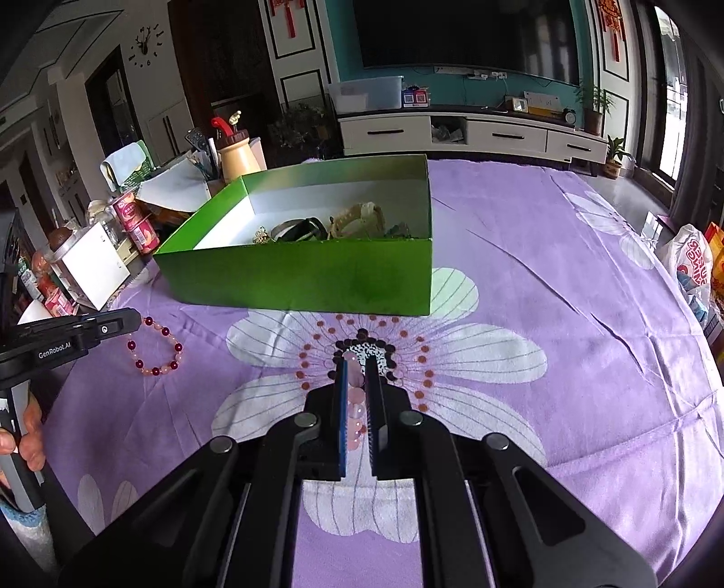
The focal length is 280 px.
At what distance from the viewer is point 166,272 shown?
24.8 centimetres

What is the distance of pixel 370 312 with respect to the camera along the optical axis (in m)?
0.231

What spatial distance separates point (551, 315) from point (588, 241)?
0.166m

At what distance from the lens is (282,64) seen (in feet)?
5.016

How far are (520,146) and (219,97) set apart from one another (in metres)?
3.060

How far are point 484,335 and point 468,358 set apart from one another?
0.086 ft

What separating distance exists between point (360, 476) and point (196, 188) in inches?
20.84

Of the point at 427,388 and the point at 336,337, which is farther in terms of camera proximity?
the point at 336,337

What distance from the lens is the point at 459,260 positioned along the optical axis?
269 millimetres

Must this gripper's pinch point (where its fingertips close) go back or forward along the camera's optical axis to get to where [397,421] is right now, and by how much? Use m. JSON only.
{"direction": "back", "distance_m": 0.053}

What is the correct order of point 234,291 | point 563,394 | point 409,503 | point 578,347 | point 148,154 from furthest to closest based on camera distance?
point 148,154
point 234,291
point 578,347
point 563,394
point 409,503

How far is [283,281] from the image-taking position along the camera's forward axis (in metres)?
0.223

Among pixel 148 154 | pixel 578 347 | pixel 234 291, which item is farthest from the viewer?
pixel 148 154

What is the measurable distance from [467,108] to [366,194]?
1.765 meters

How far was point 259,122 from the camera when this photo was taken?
10.064 feet

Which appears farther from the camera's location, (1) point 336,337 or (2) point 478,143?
(2) point 478,143

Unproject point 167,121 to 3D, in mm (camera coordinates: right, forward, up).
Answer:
(-1897, 1880, 1710)

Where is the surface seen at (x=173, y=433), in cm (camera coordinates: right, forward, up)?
(-14.8, 16.7, -11.2)

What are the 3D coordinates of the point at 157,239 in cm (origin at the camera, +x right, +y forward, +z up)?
(-39.7, 44.0, 10.7)

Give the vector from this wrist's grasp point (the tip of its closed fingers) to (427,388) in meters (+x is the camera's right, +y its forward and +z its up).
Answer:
(0.046, 0.047, -0.027)

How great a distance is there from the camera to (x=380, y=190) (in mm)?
358

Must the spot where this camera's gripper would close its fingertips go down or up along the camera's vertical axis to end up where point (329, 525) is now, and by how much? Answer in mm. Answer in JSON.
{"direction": "down", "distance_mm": 96}

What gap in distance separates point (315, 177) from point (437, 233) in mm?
185

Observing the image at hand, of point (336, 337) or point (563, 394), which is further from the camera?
point (336, 337)

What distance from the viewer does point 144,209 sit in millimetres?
398

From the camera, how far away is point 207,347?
230mm

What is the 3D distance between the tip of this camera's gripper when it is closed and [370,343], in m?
0.083
